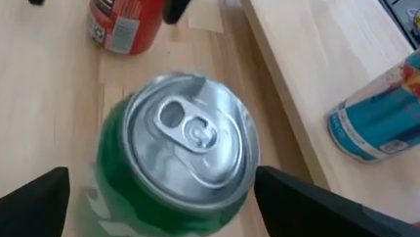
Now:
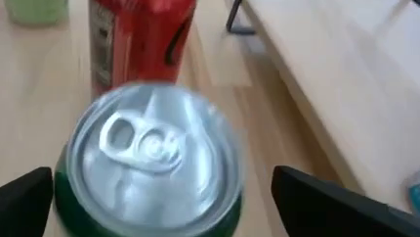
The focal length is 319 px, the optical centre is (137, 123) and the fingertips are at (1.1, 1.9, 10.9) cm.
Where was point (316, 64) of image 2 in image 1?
[280, 19]
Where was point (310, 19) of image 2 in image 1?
out of view
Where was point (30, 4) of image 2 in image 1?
out of view
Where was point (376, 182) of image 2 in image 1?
[309, 114]
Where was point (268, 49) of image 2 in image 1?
[243, 3]
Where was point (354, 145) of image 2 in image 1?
[298, 86]
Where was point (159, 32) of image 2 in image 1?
out of view
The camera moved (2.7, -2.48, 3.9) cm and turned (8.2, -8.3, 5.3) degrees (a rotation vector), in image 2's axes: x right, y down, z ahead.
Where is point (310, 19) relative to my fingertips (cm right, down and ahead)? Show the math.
Same point in image 1: out of view, so can't triangulate
Depth ≈ 29.7 cm
Right of the camera ≈ 16.3 cm
Down from the camera ≈ -9.8 cm
Offset = (right, down, depth) − fingertips = (16.3, -9.8, 29.7) − (1.1, 1.9, 10.9) = (15.2, -11.7, 18.8) cm
Is that point where the fingertips would close? no
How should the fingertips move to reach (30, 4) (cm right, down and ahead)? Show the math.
Same point in image 1: out of view, so can't triangulate
Depth ≈ 30.4 cm
Right of the camera = (x − centre x) × depth ÷ focal length = (30 − 137) × 30.4 ÷ 319 = -10.2 cm
Down from the camera = (y − centre y) × depth ÷ focal length = (4 − 123) × 30.4 ÷ 319 = -11.3 cm
Offset = (right, down, depth) − fingertips = (-10.2, -11.3, 30.4) − (1.1, 1.9, 10.9) = (-11.3, -13.2, 19.5) cm
Is that point where the fingertips would close? no
